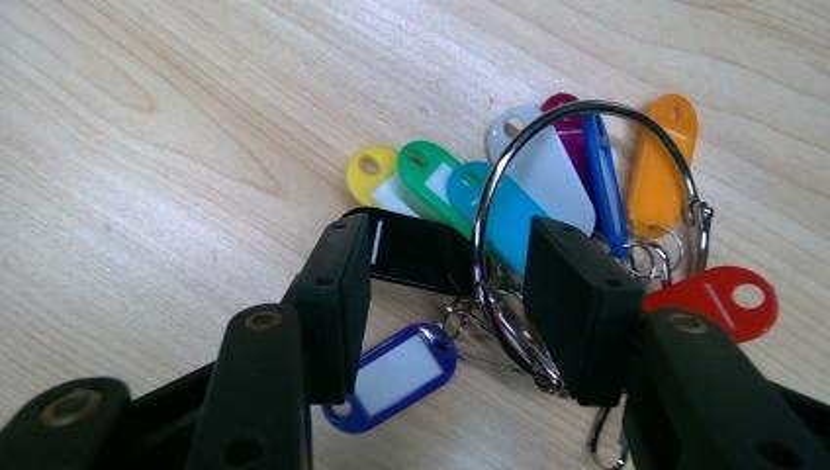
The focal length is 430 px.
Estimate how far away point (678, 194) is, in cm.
13.9
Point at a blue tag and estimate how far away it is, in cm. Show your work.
Pixel: (408, 367)
Edges: (327, 418), (451, 339)
Size in the image = √((451 - 327)² + (418 - 339)²) = 147 px
Actual size ≈ 4.8 cm
Distance from the camera = focal length · actual size / size in the image = 430 · 4.8 / 147 = 14.0 cm
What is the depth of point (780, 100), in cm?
14.7
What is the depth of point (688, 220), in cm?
14.1
